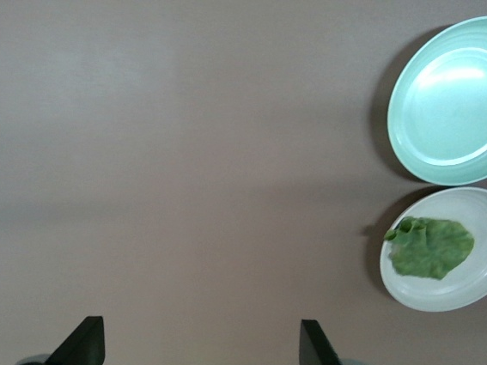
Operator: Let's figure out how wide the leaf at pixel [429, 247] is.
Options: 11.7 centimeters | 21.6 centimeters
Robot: 11.7 centimeters
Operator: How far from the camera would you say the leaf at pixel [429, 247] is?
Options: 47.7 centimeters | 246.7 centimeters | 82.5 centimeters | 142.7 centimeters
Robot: 47.7 centimeters
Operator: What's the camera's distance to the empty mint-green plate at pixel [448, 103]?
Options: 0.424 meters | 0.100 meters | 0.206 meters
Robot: 0.424 meters
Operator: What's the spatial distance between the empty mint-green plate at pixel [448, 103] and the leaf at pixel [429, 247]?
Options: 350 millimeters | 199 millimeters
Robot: 199 millimeters
